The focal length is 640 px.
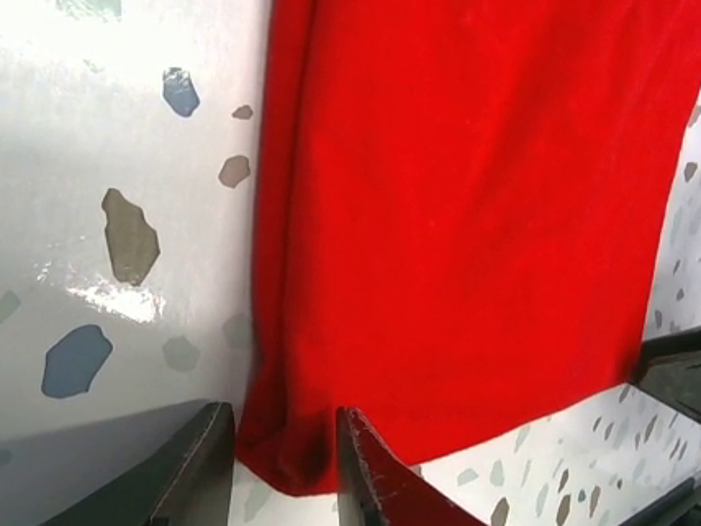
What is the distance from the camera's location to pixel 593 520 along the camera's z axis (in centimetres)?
35.8

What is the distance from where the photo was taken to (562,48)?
215 mm

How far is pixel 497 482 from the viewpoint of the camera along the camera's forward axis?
261 millimetres

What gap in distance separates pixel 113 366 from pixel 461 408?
0.401ft

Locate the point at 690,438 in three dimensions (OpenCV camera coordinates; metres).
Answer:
(0.252, 0.130, 0.475)

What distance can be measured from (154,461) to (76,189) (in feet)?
0.168

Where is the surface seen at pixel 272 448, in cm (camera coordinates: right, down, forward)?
(-1.9, 4.6, 15.4)

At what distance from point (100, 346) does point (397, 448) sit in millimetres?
99

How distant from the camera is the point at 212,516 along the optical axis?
0.364 ft

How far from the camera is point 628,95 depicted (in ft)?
0.827

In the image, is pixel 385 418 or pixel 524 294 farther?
pixel 524 294

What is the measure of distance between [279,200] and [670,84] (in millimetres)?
219

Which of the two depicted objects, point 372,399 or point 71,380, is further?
point 372,399

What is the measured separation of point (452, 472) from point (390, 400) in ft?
0.225

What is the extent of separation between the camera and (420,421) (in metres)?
0.195

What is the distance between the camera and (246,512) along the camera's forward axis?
0.160 metres

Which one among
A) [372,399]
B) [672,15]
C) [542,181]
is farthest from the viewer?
[672,15]

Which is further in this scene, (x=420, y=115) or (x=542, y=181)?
(x=542, y=181)

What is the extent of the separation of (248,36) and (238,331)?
0.212ft

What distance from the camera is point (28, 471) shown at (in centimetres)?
11.7

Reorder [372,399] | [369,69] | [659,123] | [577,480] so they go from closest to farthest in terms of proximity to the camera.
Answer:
[369,69], [372,399], [659,123], [577,480]

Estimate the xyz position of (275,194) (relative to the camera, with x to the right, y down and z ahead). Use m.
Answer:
(-0.017, -0.015, 0.146)

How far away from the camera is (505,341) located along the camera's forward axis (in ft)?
0.728
